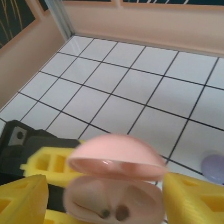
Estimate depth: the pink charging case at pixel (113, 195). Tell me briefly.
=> That's 0.09 metres.
